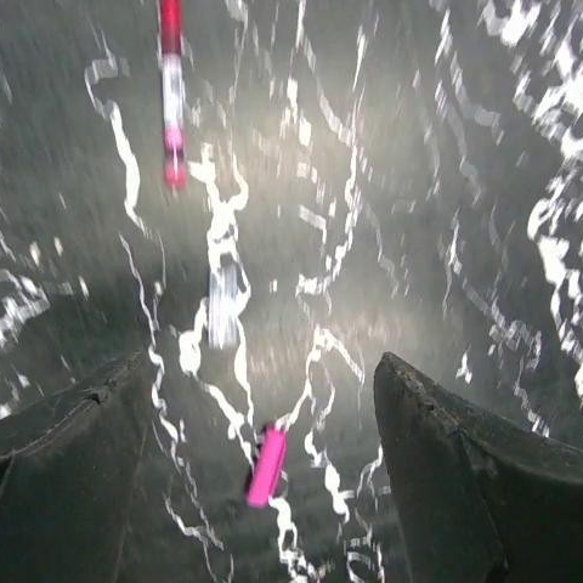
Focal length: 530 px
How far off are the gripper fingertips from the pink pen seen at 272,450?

That's about 0.153 metres.

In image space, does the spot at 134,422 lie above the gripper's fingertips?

No.

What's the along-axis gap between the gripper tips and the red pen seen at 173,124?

I'd say 0.153 metres.

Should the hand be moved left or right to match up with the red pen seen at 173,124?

Left, no doubt.

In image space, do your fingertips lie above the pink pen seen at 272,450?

Yes.

